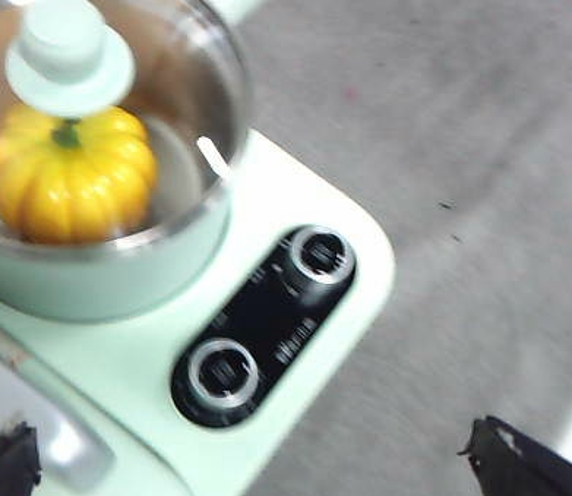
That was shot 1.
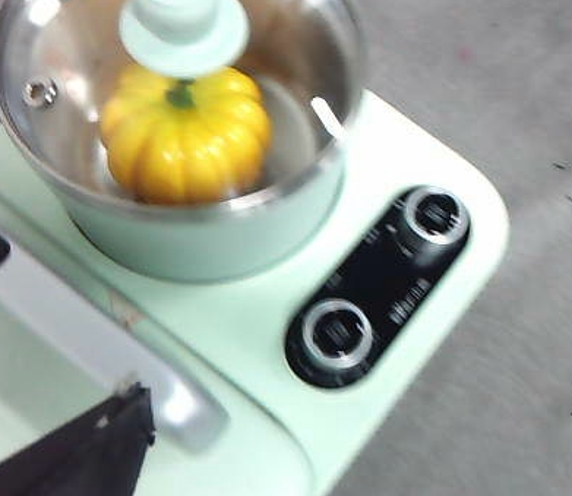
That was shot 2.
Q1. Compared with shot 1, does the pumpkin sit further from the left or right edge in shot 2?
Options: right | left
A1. left

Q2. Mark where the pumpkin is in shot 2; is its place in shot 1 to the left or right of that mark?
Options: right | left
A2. left

